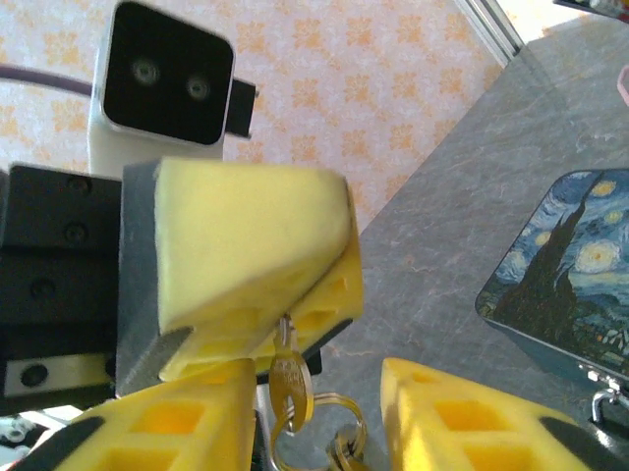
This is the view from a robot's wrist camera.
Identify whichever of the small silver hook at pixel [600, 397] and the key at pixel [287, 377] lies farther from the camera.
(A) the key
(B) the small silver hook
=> B
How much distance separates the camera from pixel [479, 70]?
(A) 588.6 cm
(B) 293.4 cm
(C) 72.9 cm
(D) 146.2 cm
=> C
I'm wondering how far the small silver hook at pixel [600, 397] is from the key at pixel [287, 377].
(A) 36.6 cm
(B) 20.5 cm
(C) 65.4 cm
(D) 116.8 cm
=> B
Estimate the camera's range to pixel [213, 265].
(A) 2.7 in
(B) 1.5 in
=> A
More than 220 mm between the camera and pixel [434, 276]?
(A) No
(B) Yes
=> B
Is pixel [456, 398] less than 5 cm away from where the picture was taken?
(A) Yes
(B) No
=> B
